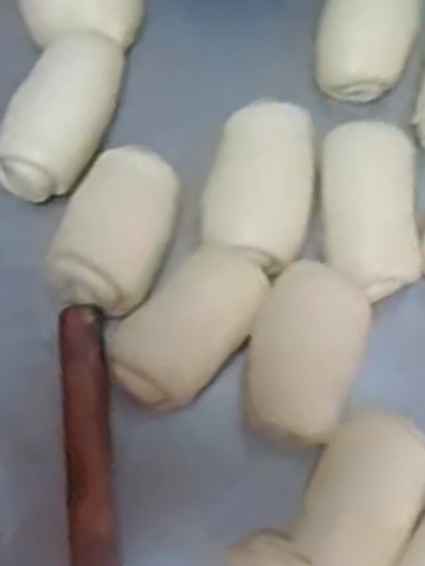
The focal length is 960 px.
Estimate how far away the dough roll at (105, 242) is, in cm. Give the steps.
Opposite edges: (142, 149), (79, 305)
Real span ~ 9.6 cm
Apparent span = sqrt((142 - 79)**2 + (305 - 149)**2) = 168 px
Depth = focal length * real span / apparent span = 960 * 9.6 / 168 = 54.9 cm
